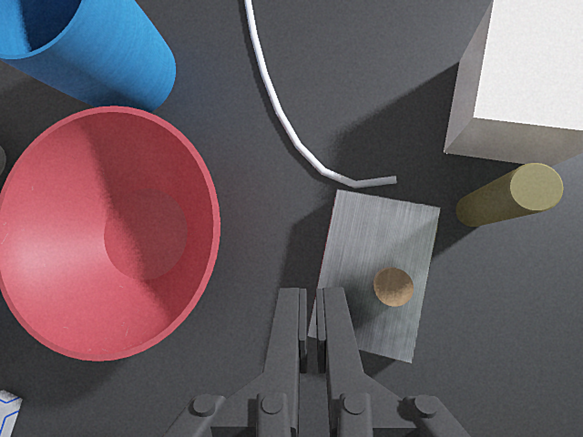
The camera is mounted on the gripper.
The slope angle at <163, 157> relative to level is 48°.
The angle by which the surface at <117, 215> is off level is 0°.
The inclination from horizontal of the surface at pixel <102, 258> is 40°.
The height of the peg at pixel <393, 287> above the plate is 0.015 m.
